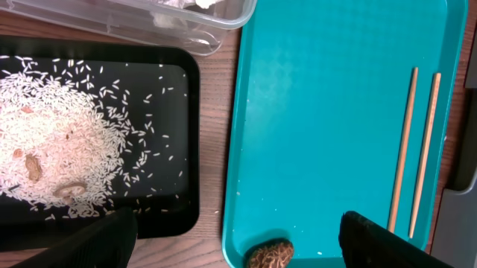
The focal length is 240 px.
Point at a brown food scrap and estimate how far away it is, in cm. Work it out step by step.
Pixel: (32, 163)
Edge pixels: (30, 154), (36, 181)
Size in the image = sqrt((36 - 30)^2 + (181 - 154)^2) = 28 px
Real size ≈ 2.7 cm
Distance = focal length * real size / size in the image = 240 * 2.7 / 28 = 23.1 cm
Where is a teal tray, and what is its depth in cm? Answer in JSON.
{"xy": [332, 51], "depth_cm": 30.3}
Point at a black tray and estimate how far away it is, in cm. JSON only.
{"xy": [28, 231], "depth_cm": 24.2}
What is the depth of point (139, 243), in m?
0.28
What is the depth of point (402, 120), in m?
0.34
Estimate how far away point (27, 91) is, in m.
0.23
